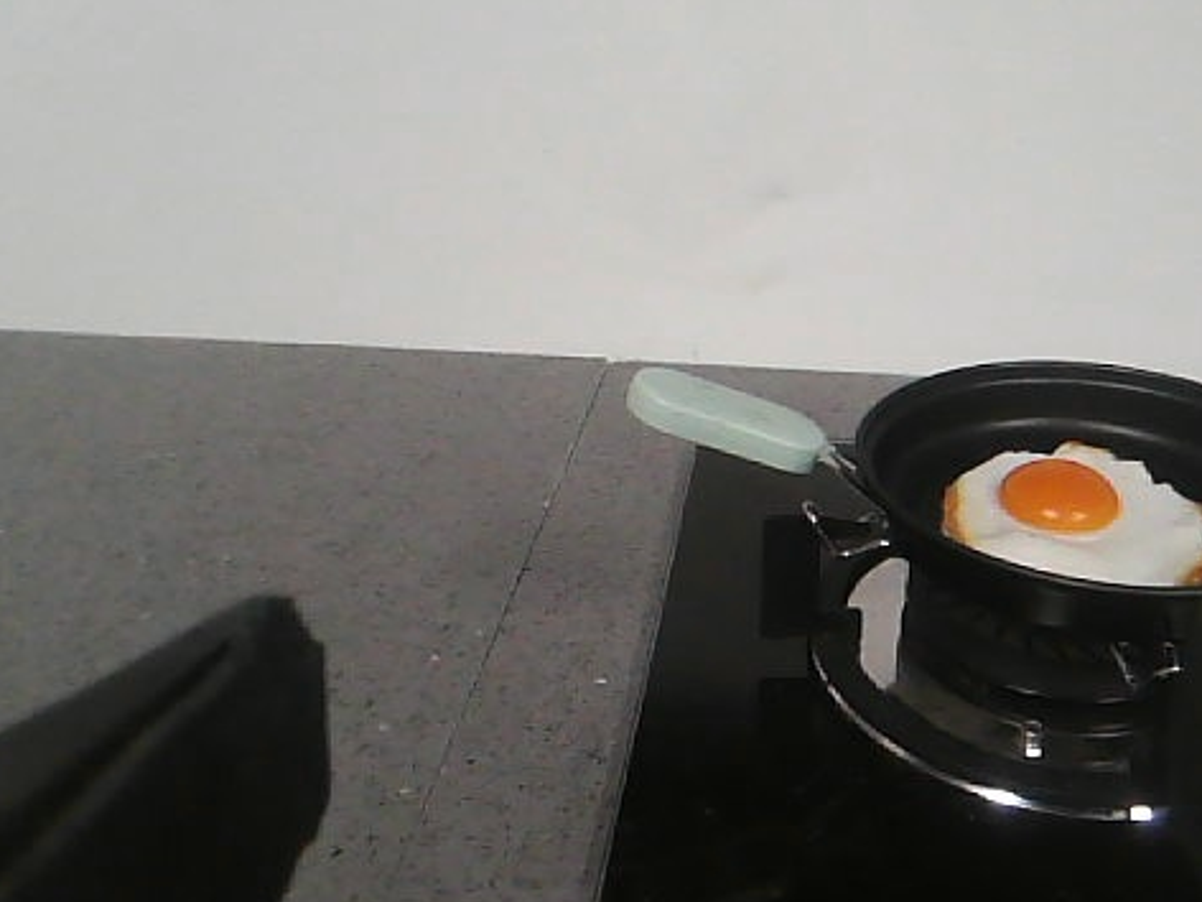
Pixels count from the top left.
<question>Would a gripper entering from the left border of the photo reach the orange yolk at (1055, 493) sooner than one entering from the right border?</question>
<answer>no</answer>
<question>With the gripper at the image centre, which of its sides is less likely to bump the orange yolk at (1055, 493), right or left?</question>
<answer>left</answer>
